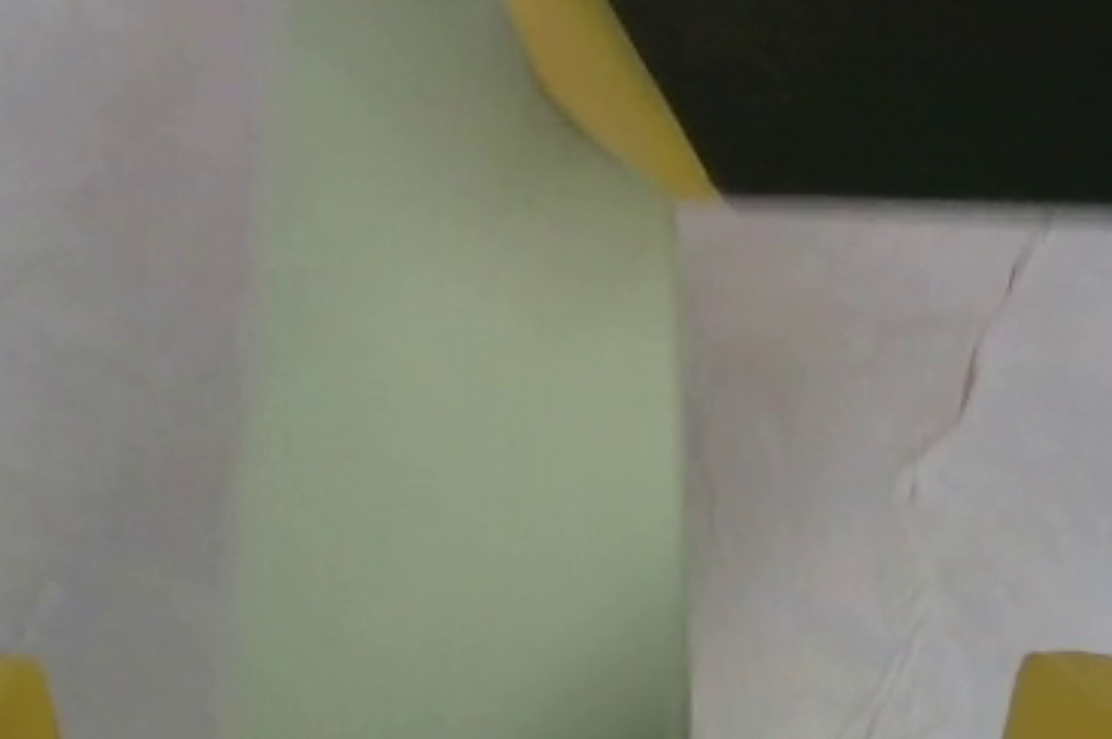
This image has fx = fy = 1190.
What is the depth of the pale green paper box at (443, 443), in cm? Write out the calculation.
True span ~ 3.9 cm
Edge pixels: (246, 443), (677, 443)
Span in the image = 677 - 246 = 431 px
Distance from the camera = focal length * true span / span in the image = 1190 * 3.9 / 431 = 10.8 cm
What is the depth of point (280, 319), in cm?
11.3
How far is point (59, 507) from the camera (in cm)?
21.6
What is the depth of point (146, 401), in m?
0.22
